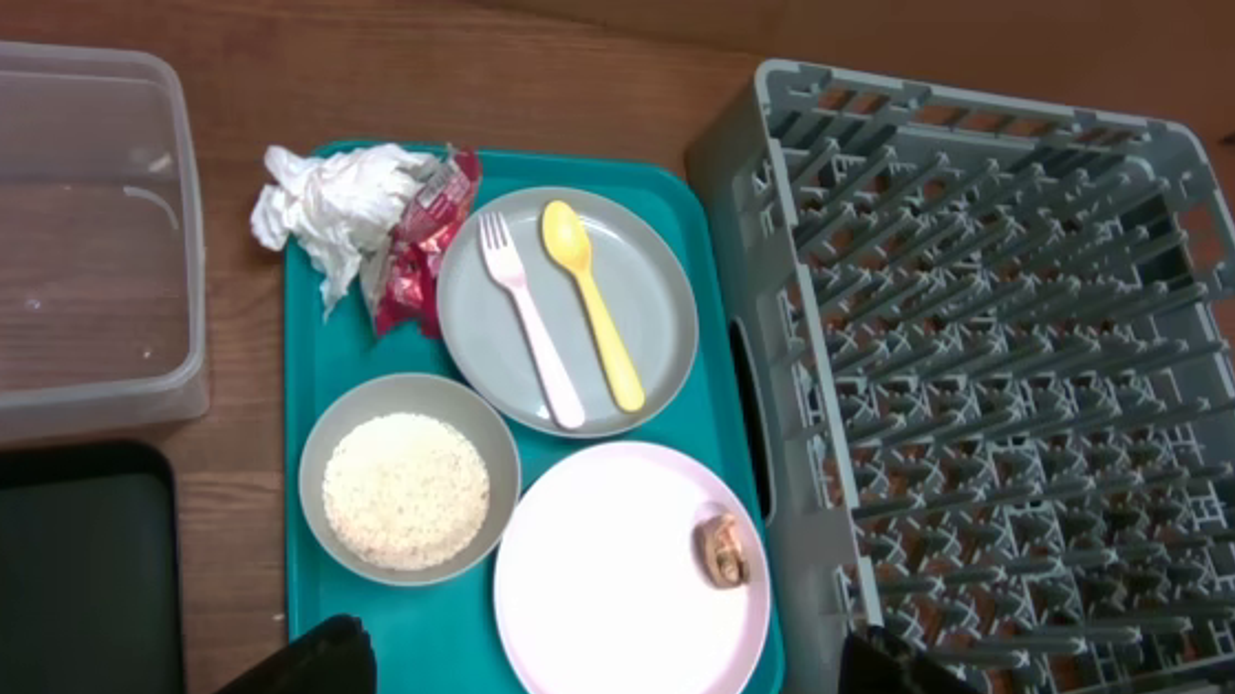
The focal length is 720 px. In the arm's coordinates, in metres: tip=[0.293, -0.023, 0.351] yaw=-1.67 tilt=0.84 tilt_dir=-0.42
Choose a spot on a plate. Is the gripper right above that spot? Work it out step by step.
Plate: at (634, 642)
Spot straight below the gripper: (398, 642)
Offset right in the image ≈ 0.145 m
Offset up in the image ≈ 0.000 m
Image right, in the arm's axes = (cos(yaw), sin(yaw)) = (cos(-1.67), sin(-1.67)) = (-0.099, -0.995)
Image up, in the arm's axes = (-sin(yaw), cos(yaw)) = (0.995, -0.099)
Move = offset right · image right + offset up · image up = 0.145 · (-0.099, -0.995) + 0.000 · (0.995, -0.099) = (-0.014, -0.144) m
Goal = tip + move = (0.293, -0.023) + (-0.014, -0.144) = (0.279, -0.167) m
Distance to move = √((-0.014)² + (-0.144)²) = 0.145 m
Lined up (within 0.02 m)? 0.145 ≥ 0.02, so no
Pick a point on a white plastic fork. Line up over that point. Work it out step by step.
White plastic fork: at (497, 241)
Spot straight below the gripper: (398, 642)
Offset right in the image ≈ 0.040 m
Offset up in the image ≈ 0.263 m
Image right, in the arm's axes = (cos(yaw), sin(yaw)) = (cos(-1.67), sin(-1.67)) = (-0.099, -0.995)
Image up, in the arm's axes = (-sin(yaw), cos(yaw)) = (0.995, -0.099)
Move = offset right · image right + offset up · image up = 0.040 · (-0.099, -0.995) + 0.263 · (0.995, -0.099) = (0.258, -0.066) m
Goal = tip + move = (0.293, -0.023) + (0.258, -0.066) = (0.551, -0.089) m
Distance to move = √(0.258² + (-0.066)²) = 0.266 m
Already lined up (within 0.02 m)? 0.266 ≥ 0.02, so no
